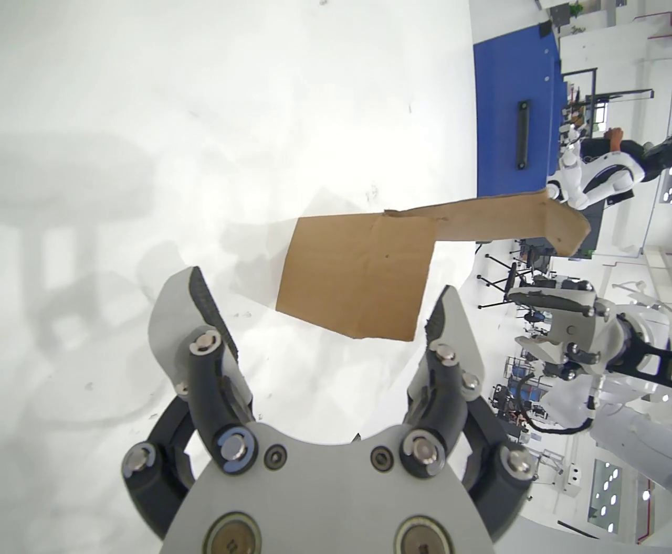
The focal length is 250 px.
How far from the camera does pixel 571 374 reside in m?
0.21

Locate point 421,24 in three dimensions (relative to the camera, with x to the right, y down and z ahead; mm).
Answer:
(122, -336, 302)

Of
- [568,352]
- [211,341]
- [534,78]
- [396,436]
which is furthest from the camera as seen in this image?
[534,78]

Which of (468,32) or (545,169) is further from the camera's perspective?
(545,169)

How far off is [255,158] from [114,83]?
0.08 metres

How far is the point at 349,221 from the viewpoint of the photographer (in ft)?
0.56

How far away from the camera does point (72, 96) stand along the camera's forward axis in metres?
0.10

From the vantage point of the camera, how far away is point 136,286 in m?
0.13

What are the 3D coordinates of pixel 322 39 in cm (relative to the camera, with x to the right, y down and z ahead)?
(-0.4, -20.3, 19.7)

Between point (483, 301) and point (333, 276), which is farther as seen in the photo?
point (483, 301)

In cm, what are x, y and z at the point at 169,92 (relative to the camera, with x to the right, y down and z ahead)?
(-8.6, -10.4, 12.9)

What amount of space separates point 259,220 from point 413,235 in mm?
107

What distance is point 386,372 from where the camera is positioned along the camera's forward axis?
36.1cm

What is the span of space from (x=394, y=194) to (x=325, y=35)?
171 millimetres

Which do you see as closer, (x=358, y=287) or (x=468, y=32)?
(x=358, y=287)

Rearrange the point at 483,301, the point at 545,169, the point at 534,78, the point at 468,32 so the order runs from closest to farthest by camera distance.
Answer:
1. the point at 468,32
2. the point at 534,78
3. the point at 545,169
4. the point at 483,301

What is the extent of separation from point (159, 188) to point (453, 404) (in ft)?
0.55

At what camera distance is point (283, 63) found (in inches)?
6.90

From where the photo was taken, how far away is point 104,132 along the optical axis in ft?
0.37

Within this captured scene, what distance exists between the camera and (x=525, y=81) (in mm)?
462

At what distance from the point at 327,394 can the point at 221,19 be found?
315mm

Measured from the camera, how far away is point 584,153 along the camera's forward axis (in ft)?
5.93

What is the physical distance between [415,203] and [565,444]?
7789 mm
